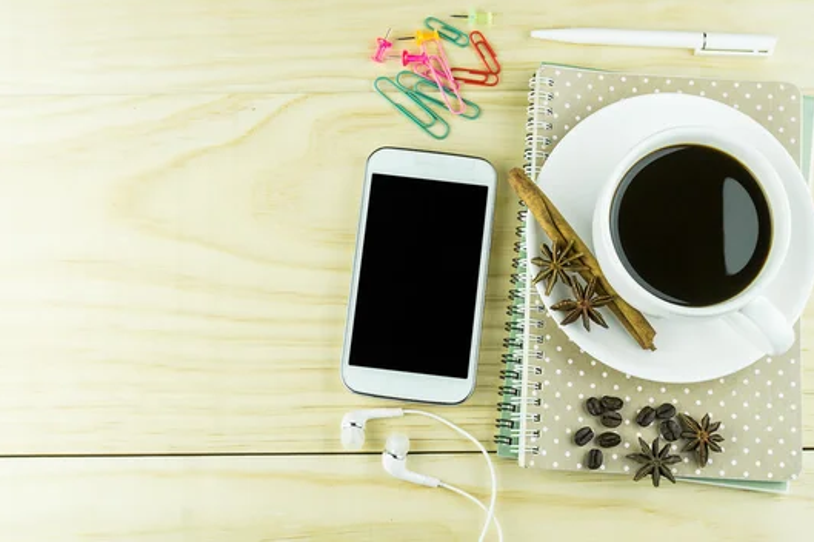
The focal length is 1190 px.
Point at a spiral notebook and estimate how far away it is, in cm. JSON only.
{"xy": [579, 378], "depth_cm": 62.9}
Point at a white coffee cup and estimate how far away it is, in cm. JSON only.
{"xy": [743, 301], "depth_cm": 55.3}
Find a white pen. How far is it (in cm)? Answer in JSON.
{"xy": [667, 39], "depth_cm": 67.0}
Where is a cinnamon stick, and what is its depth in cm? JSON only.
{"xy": [587, 259], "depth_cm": 59.9}
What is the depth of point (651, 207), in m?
0.582
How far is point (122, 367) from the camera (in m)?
0.658
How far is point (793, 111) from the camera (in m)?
0.648
